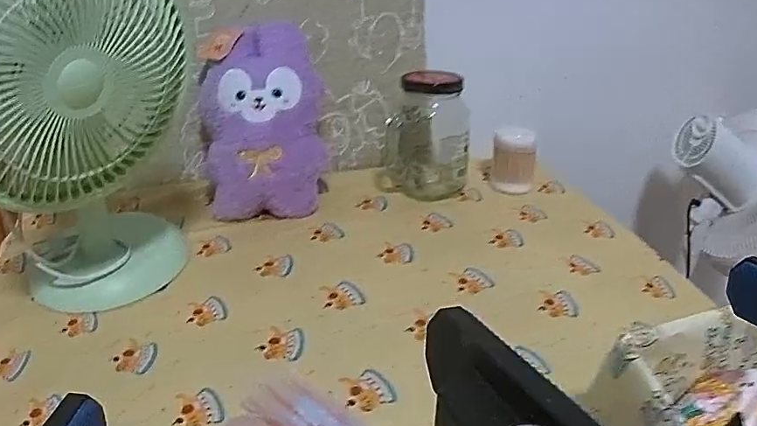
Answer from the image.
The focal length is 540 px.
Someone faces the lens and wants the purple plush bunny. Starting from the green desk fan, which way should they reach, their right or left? left
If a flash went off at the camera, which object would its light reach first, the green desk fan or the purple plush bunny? the green desk fan
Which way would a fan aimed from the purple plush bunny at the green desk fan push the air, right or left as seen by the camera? left
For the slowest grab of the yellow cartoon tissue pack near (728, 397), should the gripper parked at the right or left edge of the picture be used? left
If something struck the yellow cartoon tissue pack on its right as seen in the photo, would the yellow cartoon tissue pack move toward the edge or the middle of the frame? the middle
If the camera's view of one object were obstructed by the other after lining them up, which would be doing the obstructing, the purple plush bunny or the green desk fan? the green desk fan
